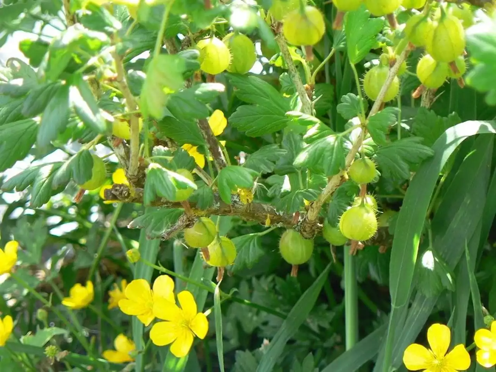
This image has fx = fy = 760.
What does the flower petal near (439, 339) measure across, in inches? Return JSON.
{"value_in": 0.4}
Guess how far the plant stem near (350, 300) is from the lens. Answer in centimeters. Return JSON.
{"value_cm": 35.8}
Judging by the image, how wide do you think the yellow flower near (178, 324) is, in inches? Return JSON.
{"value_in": 1.0}
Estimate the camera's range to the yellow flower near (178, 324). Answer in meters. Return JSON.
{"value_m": 0.349}
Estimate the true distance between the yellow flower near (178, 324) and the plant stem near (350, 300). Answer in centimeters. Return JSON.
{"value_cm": 8.1}
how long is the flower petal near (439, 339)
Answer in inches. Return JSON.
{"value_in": 0.6}
